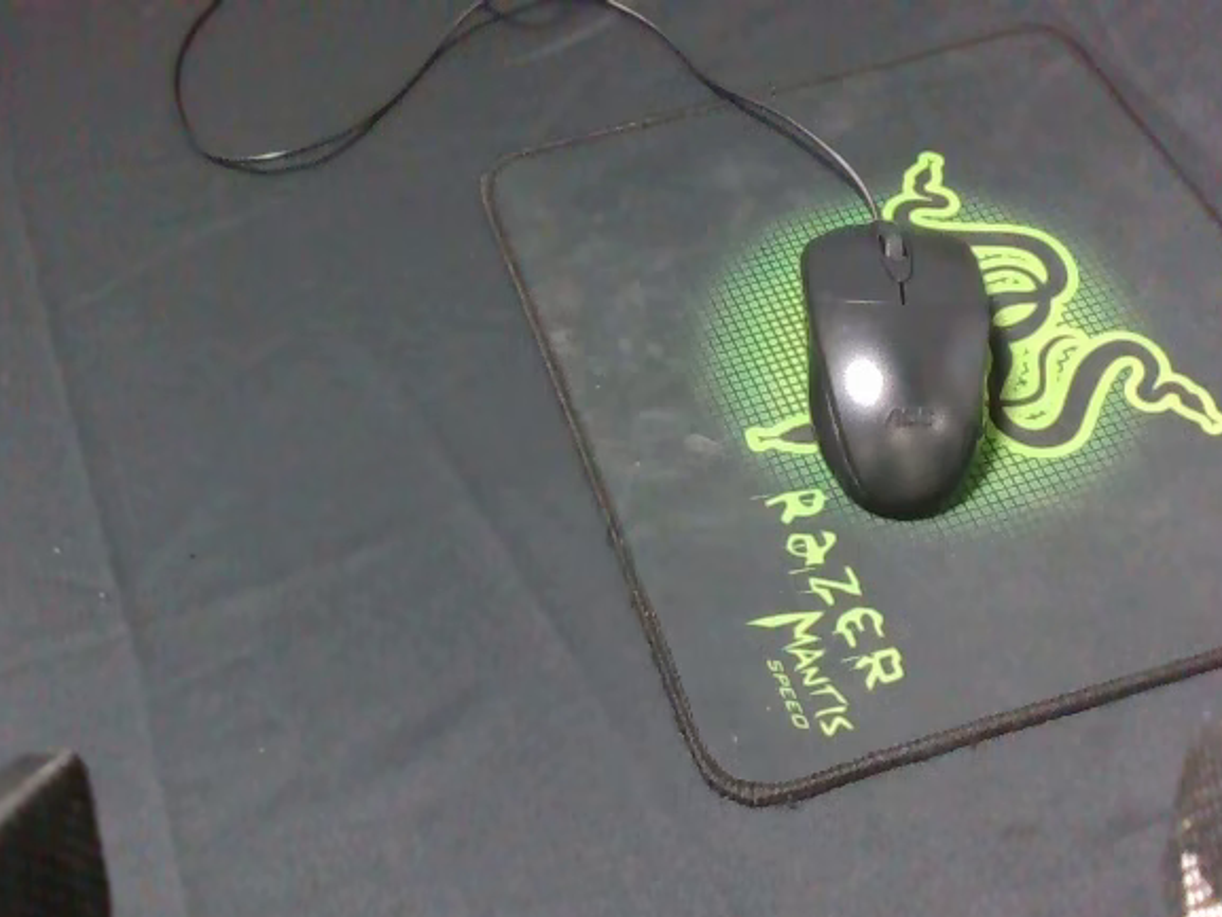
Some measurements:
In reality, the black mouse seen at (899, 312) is 5.3 cm wide.
